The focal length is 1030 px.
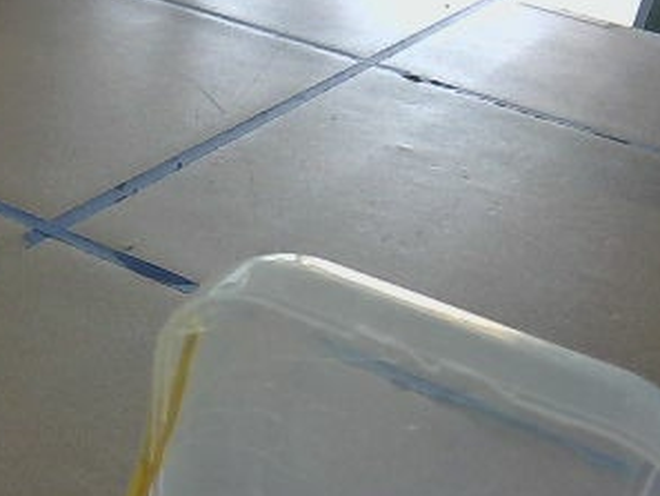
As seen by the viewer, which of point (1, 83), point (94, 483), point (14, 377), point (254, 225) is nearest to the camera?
point (94, 483)

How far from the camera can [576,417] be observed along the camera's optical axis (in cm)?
17.9

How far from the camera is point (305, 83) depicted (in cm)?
75.5

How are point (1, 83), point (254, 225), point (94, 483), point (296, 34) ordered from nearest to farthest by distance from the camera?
point (94, 483)
point (254, 225)
point (1, 83)
point (296, 34)

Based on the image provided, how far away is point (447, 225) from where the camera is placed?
575 millimetres

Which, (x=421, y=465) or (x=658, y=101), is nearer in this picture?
(x=421, y=465)

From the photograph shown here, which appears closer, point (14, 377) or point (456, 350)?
point (456, 350)

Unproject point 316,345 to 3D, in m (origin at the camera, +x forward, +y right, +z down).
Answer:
(0.198, -0.003, 0.019)

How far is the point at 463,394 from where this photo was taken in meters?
0.190

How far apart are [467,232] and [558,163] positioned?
0.518ft

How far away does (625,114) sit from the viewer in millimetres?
838

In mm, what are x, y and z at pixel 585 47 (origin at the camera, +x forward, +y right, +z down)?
(1014, 243, -191)

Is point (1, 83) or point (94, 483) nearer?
point (94, 483)

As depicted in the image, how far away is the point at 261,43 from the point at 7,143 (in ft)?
1.003

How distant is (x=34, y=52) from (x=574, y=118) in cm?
40.1

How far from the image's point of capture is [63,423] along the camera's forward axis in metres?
0.356

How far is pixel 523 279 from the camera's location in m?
0.534

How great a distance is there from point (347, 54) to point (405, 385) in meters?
0.672

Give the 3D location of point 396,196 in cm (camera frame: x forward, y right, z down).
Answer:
(59.7, 3.8, -2.9)

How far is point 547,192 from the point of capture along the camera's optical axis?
650mm

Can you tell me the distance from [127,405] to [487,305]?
0.653 ft

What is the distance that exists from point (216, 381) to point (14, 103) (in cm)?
45.6

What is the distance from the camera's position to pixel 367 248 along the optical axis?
53.0 centimetres
